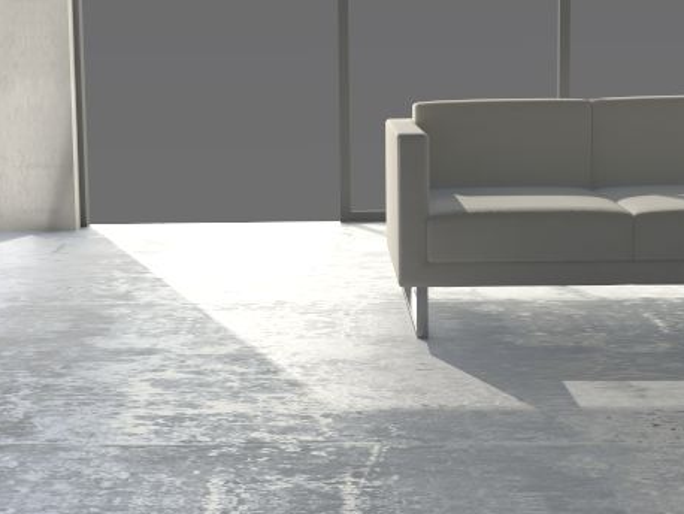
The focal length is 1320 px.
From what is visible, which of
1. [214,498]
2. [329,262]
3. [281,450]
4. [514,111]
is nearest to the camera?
[214,498]

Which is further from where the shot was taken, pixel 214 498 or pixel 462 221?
pixel 462 221

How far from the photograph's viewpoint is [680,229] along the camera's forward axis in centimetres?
380

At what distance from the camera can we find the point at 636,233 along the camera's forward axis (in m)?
3.81

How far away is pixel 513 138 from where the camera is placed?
4.36m

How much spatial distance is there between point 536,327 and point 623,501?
1.51 metres

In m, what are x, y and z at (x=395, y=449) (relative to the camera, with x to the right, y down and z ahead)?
(0.11, 0.40, 2.83)

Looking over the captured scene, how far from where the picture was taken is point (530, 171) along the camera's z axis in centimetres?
438

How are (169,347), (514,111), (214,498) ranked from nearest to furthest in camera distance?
(214,498)
(169,347)
(514,111)

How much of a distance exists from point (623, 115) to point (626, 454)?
5.94 feet

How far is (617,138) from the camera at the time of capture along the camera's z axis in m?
4.37

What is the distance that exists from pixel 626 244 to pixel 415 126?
75 centimetres

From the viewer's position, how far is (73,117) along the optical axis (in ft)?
20.2

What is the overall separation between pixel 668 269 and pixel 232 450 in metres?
1.58

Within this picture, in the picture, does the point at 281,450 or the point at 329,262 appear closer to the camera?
the point at 281,450

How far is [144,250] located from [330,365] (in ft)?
7.19

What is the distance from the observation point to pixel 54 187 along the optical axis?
20.2ft

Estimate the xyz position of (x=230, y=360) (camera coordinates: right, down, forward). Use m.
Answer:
(-0.30, 0.28, 3.61)

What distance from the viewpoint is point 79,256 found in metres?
5.43

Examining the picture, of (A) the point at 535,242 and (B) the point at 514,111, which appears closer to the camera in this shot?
(A) the point at 535,242

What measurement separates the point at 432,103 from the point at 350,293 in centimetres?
71

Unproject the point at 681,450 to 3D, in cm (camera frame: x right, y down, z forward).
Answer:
(70, 40, 283)

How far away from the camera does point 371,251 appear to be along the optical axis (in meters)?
5.48
